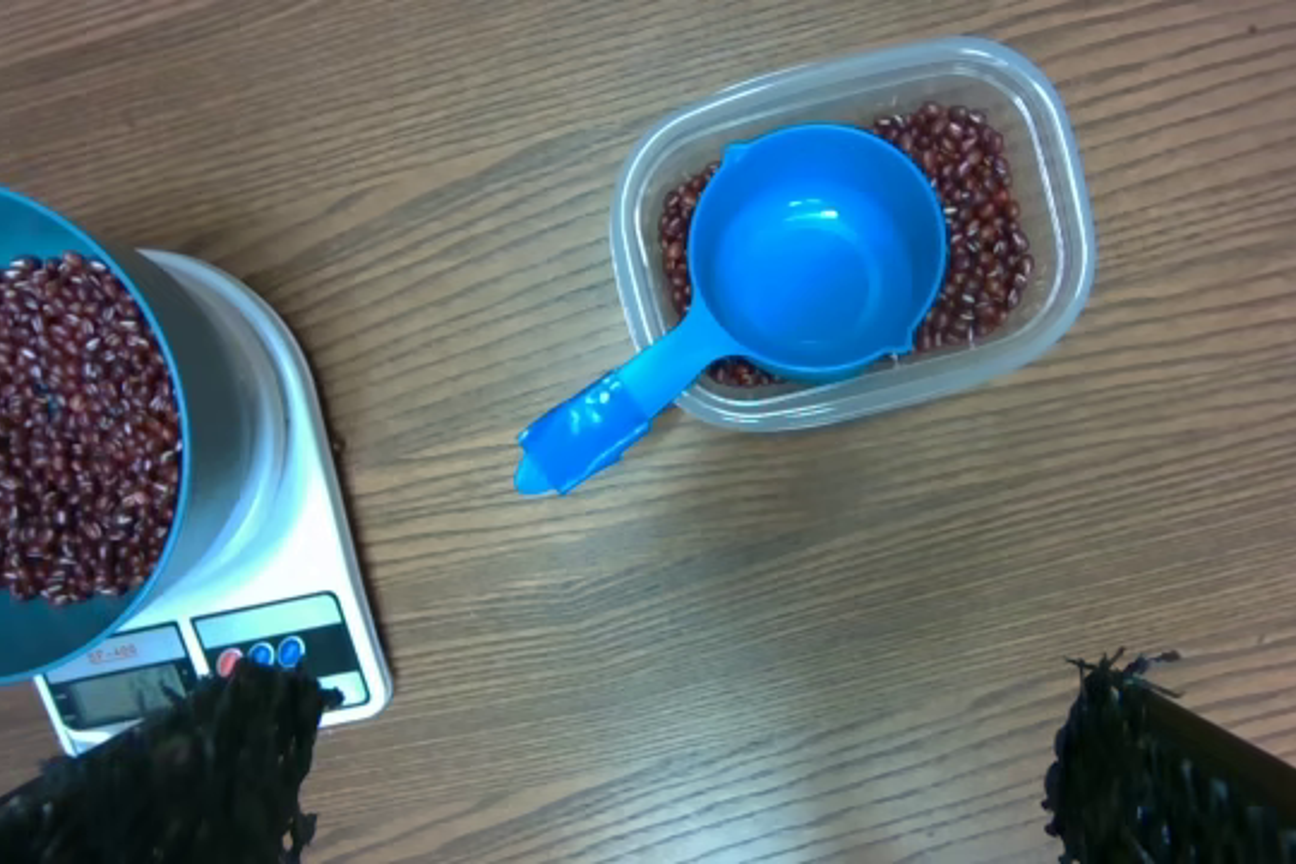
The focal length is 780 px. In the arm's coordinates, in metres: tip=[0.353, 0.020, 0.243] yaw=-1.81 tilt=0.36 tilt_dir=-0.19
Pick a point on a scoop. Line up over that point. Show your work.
Scoop: at (810, 250)
Spot straight below the gripper: (707, 466)
Offset right in the image ≈ 0.040 m
Offset up in the image ≈ 0.090 m
Image right, in the arm's axes = (cos(yaw), sin(yaw)) = (cos(-1.81), sin(-1.81)) = (-0.237, -0.972)
Image up, in the arm's axes = (-sin(yaw), cos(yaw)) = (0.972, -0.237)
Move = offset right × image right + offset up × image up = 0.040 × (-0.237, -0.972) + 0.090 × (0.972, -0.237) = (0.078, -0.060) m
Target = tip + move = (0.353, 0.020) + (0.078, -0.060) = (0.431, -0.040) m
Distance to move = √(0.078² + (-0.060)²) = 0.098 m
Lined up already (within 0.02 m)? 0.098 ≥ 0.02, so no
